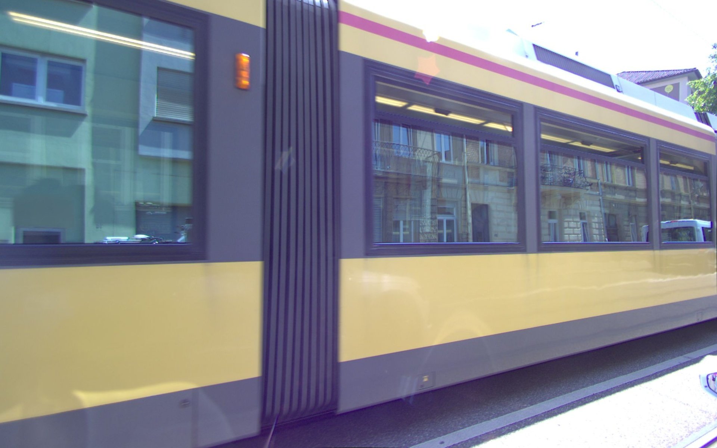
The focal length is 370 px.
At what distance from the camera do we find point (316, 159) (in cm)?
230

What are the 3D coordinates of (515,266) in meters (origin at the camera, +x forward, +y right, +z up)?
(3.21, 1.34, -0.34)

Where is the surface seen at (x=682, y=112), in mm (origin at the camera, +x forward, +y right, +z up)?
(5462, 4776, 1624)

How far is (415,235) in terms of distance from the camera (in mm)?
2656

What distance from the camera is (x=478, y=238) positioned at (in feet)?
10.4

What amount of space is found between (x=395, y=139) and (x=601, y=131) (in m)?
2.76

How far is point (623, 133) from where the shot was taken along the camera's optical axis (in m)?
4.18

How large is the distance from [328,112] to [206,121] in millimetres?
2360

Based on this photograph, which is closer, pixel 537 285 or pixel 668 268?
pixel 537 285

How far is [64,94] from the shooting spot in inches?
135

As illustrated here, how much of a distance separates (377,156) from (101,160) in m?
1.60

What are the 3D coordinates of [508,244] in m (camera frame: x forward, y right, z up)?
(3.16, 1.26, -0.15)

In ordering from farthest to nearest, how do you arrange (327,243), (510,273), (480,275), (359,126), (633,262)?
(633,262)
(510,273)
(480,275)
(359,126)
(327,243)

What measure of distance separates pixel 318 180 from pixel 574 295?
9.50 ft

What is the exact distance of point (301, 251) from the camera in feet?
7.35

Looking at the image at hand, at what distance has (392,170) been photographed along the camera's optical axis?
2.67 m

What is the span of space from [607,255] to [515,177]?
8.32 feet

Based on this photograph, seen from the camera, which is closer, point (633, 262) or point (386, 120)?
point (386, 120)

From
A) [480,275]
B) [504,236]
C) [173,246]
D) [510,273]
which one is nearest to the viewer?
[173,246]

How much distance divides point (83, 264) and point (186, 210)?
2.70 metres

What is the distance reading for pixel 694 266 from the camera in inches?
200

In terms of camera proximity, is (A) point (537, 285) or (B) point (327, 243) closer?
(B) point (327, 243)

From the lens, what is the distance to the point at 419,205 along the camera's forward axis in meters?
2.65
